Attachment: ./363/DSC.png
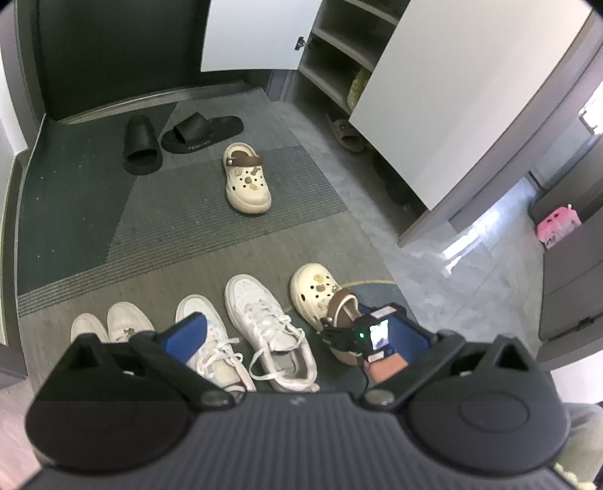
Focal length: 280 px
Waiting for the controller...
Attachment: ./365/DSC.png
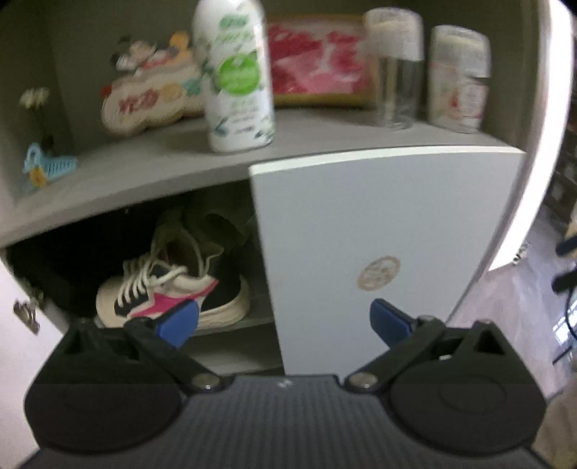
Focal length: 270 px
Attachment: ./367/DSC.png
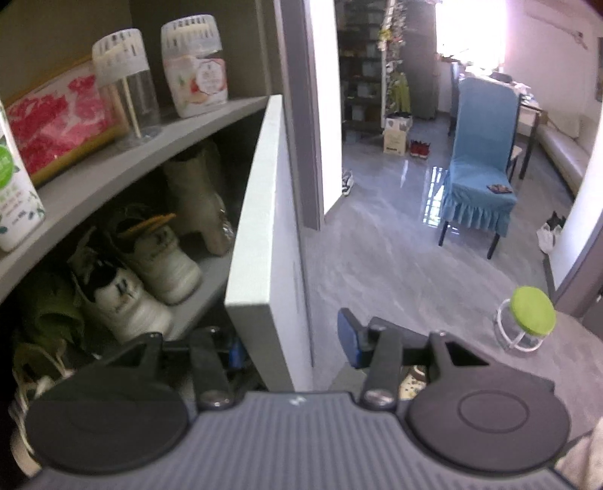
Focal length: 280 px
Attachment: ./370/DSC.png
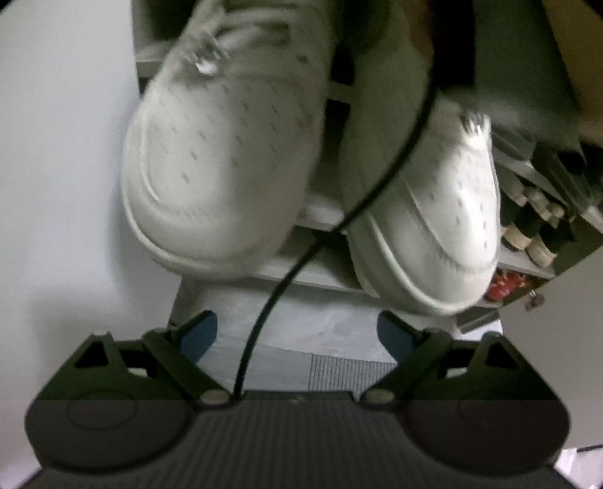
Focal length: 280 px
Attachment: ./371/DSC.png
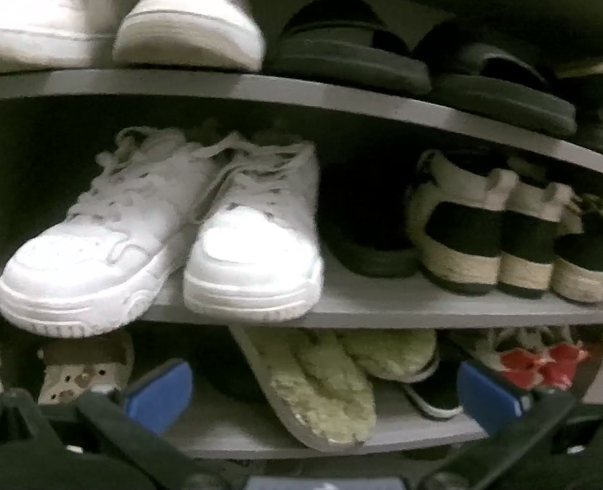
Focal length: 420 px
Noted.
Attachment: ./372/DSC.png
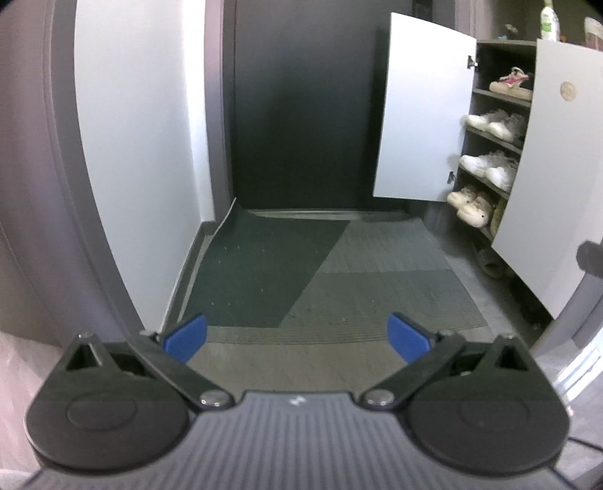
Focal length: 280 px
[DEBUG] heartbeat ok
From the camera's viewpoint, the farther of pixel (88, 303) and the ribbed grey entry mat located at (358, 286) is the ribbed grey entry mat located at (358, 286).
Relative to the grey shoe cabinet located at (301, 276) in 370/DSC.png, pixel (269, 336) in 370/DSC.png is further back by 12.5 centimeters.
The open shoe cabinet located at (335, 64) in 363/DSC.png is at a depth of 97.1 centimeters.
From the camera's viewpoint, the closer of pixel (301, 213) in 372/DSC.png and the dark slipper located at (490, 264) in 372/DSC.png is the dark slipper located at (490, 264) in 372/DSC.png.
